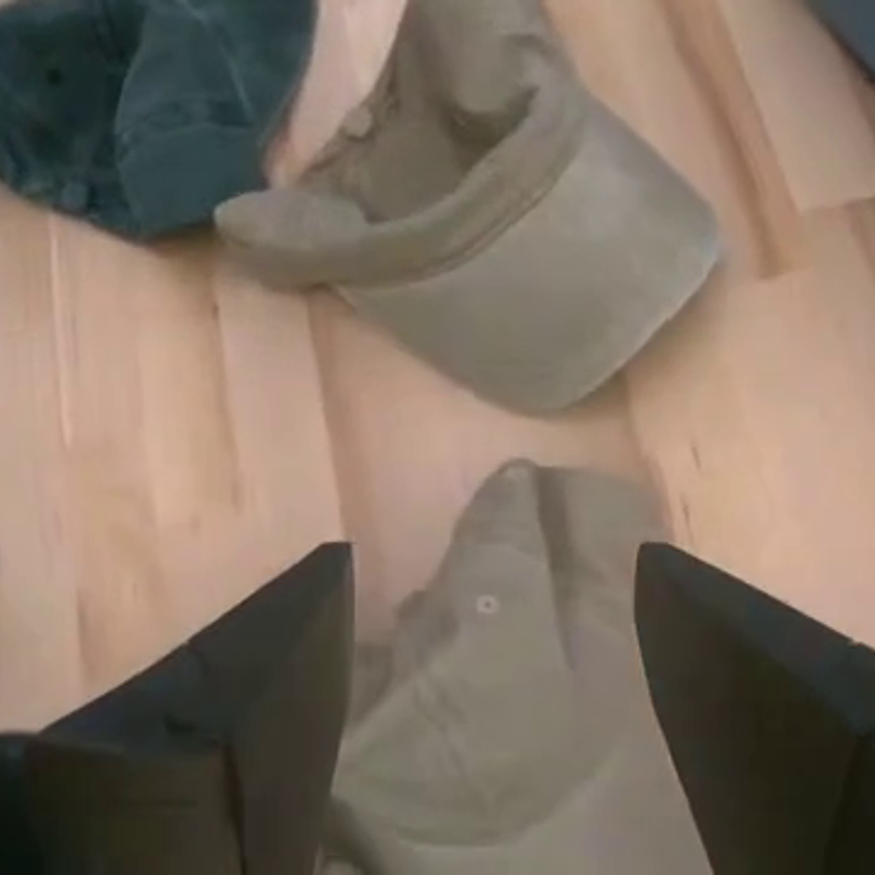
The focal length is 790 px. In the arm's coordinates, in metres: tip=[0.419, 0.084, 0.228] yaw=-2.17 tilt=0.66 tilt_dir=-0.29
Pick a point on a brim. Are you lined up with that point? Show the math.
Brim: at (535, 317)
Where the gripper would land if lowered straight down: (577, 626)
Gap right in the picture ≈ -0.012 m
Gap up in the picture ≈ 0.125 m
Picture right, in the arm's axes = (cos(yaw), sin(yaw)) = (cos(-2.17), sin(-2.17)) = (-0.564, -0.826)
Picture up, in the arm's axes = (-sin(yaw), cos(yaw)) = (0.826, -0.564)
Move = gap right × picture right + gap up × picture up = -0.012 × (-0.564, -0.826) + 0.125 × (0.826, -0.564) = (0.110, -0.061) m
Goal = tip + move = (0.419, 0.084) + (0.110, -0.061) = (0.529, 0.023) m
Length of the move = √(0.110² + (-0.061)²) = 0.126 m
Lined up (within 0.02 m)? 0.126 ≥ 0.02, so no
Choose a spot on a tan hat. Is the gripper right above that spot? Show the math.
Tan hat: at (487, 210)
Where the gripper would land if lowered straight down: (577, 626)
Gap right in the picture ≈ -0.028 m
Gap up in the picture ≈ 0.166 m
Picture right, in the arm's axes = (cos(yaw), sin(yaw)) = (cos(-2.17), sin(-2.17)) = (-0.564, -0.826)
Picture up, in the arm's axes = (-sin(yaw), cos(yaw)) = (0.826, -0.564)
Move = gap right × picture right + gap up × picture up = -0.028 × (-0.564, -0.826) + 0.166 × (0.826, -0.564) = (0.153, -0.070) m
Goal = tip + move = (0.419, 0.084) + (0.153, -0.070) = (0.572, 0.014) m
Length of the move = √(0.153² + (-0.070)²) = 0.168 m
Lined up (within 0.02 m)? 0.168 ≥ 0.02, so no
